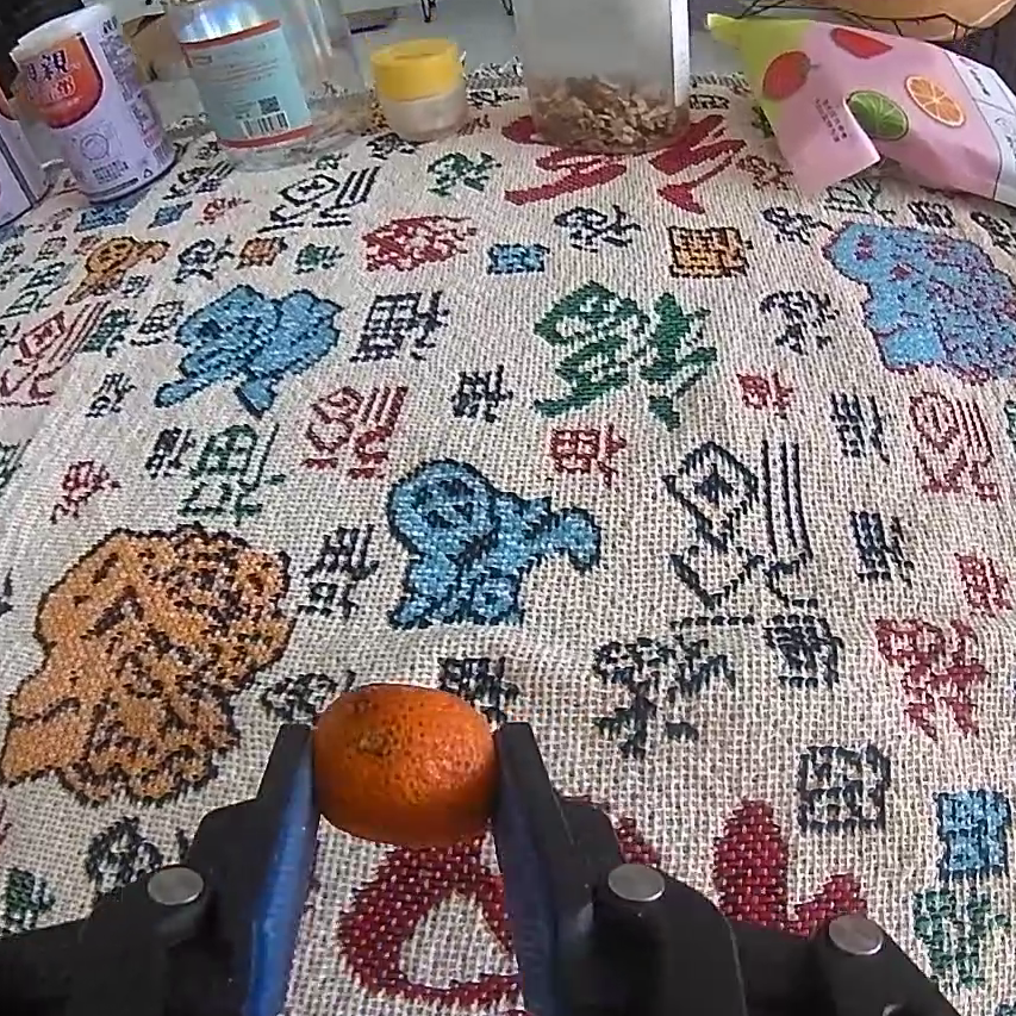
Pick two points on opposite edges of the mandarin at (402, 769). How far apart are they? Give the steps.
True size ~ 2.5 cm
Endpoints: (396, 845), (410, 685)
Size in pixels = sqrt((410 - 396)**2 + (845 - 685)**2) = 161 px
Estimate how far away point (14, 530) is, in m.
0.238
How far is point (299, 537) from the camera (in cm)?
21.0
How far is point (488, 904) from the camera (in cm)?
14.6
